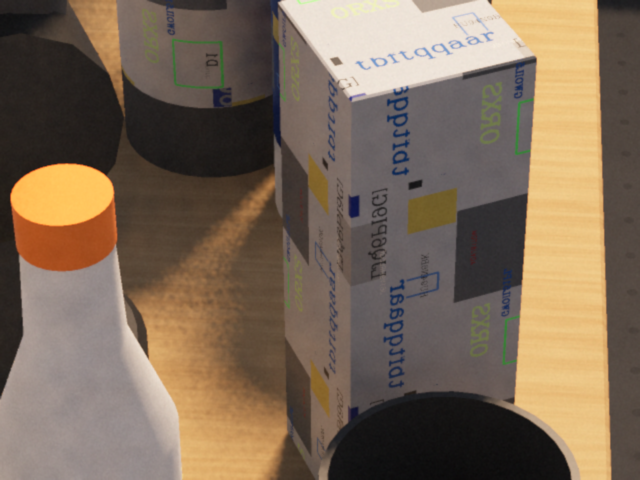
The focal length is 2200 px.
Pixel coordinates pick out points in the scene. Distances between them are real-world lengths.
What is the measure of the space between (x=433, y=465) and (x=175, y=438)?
12.8 centimetres

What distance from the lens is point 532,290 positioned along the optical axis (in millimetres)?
973

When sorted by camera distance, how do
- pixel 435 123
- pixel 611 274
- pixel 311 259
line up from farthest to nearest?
pixel 611 274 > pixel 311 259 > pixel 435 123

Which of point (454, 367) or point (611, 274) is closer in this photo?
point (454, 367)

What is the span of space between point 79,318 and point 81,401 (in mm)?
29

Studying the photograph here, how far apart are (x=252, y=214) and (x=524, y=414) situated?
0.28 m

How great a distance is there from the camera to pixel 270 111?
3.377 ft

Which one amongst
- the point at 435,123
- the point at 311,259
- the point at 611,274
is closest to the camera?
the point at 435,123

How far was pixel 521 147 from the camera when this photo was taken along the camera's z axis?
76.8cm

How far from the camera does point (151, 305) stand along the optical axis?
966 millimetres

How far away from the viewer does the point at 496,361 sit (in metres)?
0.83

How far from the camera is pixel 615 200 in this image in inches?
79.65

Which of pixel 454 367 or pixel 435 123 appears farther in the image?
pixel 454 367

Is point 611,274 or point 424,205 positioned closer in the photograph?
point 424,205

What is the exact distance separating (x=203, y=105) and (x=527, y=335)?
189 millimetres

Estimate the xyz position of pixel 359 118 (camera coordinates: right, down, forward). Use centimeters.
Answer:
(1.3, -4.0, 73.2)

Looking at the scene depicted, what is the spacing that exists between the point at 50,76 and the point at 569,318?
0.29 m

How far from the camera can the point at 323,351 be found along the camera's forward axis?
826 millimetres

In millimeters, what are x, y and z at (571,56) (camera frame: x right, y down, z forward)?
(128, -93, 1120)

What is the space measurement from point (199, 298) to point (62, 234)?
0.34 metres

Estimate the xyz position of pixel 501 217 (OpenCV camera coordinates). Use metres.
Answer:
(0.065, -0.008, 0.784)

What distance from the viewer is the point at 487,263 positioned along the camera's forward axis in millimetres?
794

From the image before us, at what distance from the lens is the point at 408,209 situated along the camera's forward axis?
2.507 ft
